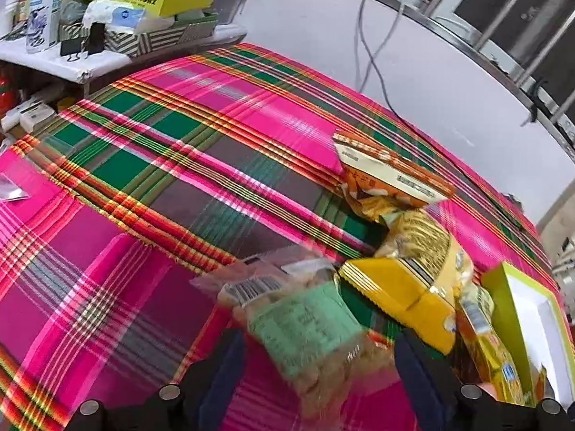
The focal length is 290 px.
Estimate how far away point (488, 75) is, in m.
0.51
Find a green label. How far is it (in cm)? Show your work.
Position in the image: (299, 329)
Opposite edges: (285, 297), (324, 356)
Size in the image = sqrt((324 - 285)^2 + (356 - 297)^2) = 71 px
True size ≈ 3.2 cm
Depth = focal length * true size / size in the image = 290 * 3.2 / 71 = 13.1 cm
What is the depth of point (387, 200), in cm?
20.0
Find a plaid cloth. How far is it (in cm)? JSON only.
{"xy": [204, 162], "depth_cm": 21.3}
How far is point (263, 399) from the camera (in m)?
0.14
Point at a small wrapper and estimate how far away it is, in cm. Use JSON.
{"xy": [384, 183], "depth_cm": 19.2}
